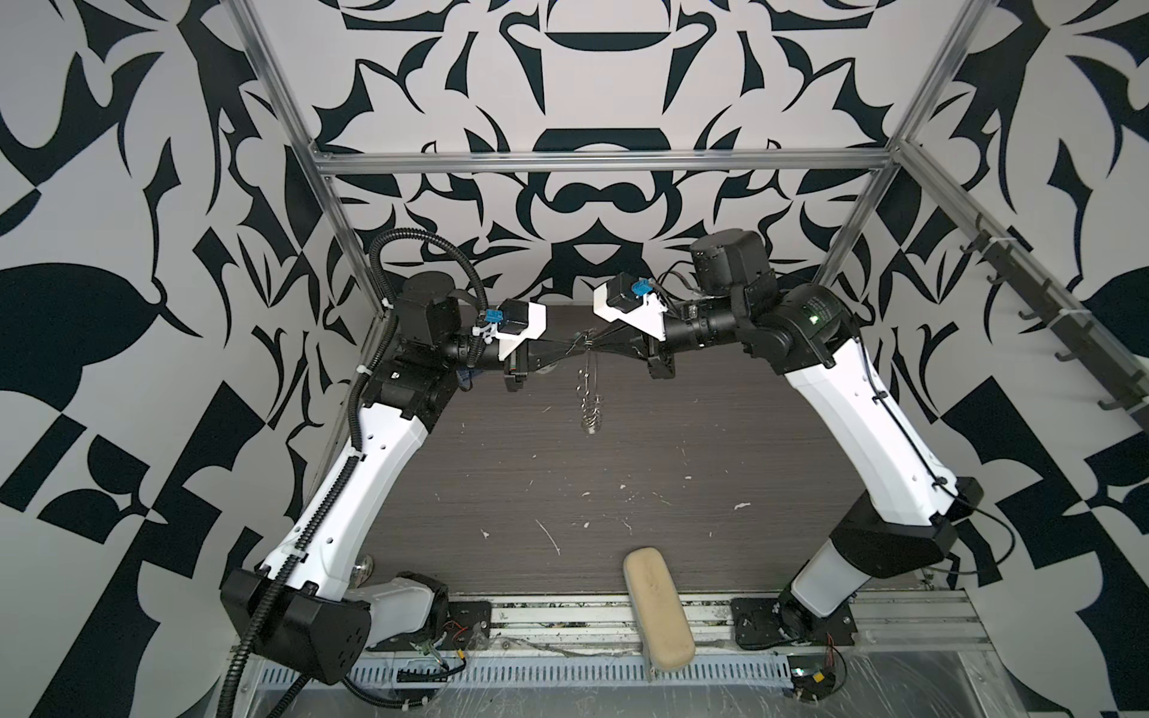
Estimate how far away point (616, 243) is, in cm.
112.8
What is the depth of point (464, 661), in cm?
70.8
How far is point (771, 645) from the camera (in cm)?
70.3
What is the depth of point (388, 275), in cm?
118.6
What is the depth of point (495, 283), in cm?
122.2
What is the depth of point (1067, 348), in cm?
59.3
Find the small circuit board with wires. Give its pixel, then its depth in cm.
(811, 674), 72.3 cm
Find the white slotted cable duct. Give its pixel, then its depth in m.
(583, 669), 0.717 m
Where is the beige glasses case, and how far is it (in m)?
(657, 601), 0.746 m
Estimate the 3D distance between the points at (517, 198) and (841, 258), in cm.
80.6
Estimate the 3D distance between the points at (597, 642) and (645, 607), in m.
0.098
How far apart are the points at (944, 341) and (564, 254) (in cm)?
80.6
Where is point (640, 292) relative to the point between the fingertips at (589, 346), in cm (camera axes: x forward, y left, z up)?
-12.0, -4.8, 5.4
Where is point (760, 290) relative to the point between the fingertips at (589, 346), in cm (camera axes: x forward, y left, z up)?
-12.4, -17.0, 5.5
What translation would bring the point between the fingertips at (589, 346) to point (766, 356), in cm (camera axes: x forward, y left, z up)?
-14.5, -16.7, -1.2
